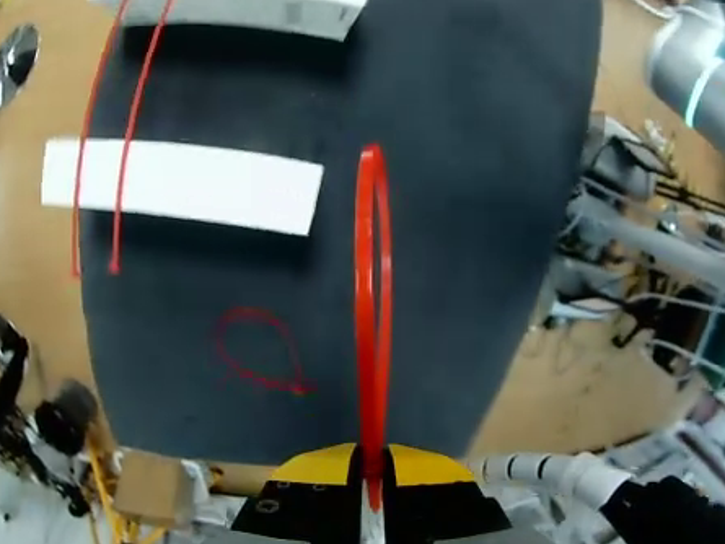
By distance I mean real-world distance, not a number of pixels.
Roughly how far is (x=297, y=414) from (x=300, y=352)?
0.11 meters

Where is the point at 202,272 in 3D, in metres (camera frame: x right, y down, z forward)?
(-0.194, -0.002, 0.390)

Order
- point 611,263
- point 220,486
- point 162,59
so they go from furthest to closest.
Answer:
point 220,486
point 611,263
point 162,59

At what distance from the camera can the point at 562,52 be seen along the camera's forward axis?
0.38m

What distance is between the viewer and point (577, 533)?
1453 mm

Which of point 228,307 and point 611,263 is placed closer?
point 228,307

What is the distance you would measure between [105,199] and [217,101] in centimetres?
16.8

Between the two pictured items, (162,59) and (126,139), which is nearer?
(126,139)

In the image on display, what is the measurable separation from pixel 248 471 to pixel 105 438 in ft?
2.66

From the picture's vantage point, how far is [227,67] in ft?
1.05

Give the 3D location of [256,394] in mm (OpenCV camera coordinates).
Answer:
(-155, 175, 460)

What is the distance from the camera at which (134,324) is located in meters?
0.39

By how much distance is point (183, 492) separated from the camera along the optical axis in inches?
43.08

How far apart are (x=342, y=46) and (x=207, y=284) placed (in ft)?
1.07

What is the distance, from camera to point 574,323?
162.3 centimetres

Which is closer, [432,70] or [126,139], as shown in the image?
[126,139]

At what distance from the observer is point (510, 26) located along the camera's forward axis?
360 millimetres

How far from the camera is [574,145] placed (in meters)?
0.44

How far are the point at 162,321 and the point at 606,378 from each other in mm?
2559

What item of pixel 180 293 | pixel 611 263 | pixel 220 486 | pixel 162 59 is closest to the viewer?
pixel 162 59

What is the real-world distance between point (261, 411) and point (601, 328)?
6.586ft

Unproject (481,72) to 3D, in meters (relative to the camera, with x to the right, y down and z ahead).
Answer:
(0.151, -0.265, 0.379)

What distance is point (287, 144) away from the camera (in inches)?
14.40
